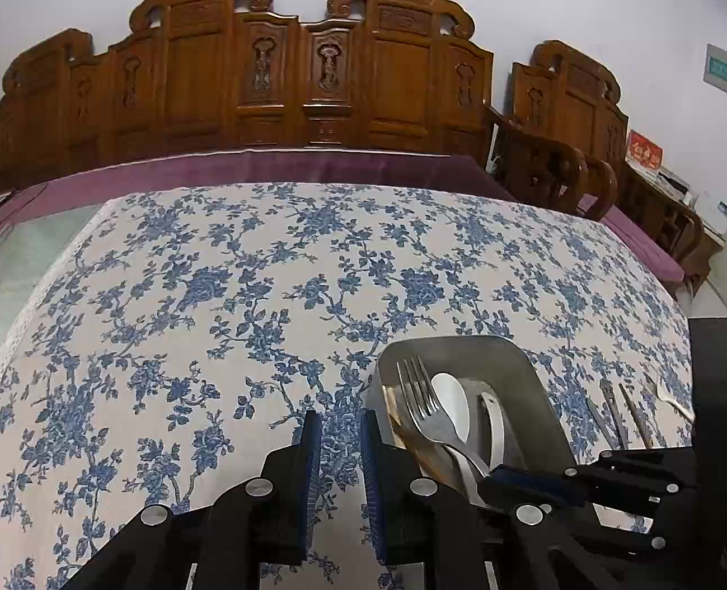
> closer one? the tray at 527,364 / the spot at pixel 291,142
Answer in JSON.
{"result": "tray at 527,364"}
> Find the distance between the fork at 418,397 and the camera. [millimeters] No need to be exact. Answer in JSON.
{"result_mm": 215}
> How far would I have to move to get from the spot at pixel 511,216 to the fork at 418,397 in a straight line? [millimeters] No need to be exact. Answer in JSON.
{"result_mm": 481}
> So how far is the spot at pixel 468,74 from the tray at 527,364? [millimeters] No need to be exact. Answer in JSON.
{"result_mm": 1223}
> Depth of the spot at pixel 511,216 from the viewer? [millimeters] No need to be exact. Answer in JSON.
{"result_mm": 578}
